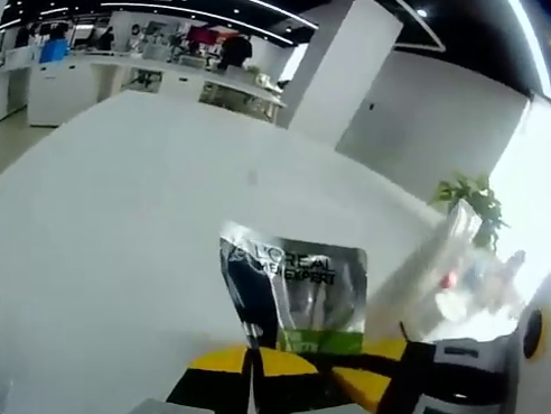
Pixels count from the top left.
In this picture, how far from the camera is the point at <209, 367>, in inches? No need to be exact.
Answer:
3 in
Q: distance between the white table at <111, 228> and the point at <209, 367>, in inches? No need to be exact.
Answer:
8 in
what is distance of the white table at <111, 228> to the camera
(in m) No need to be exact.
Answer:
0.21 m
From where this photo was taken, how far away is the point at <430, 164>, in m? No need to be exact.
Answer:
2.15 m
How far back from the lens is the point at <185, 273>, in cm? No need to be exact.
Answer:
21 cm
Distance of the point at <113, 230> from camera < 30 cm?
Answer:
yes
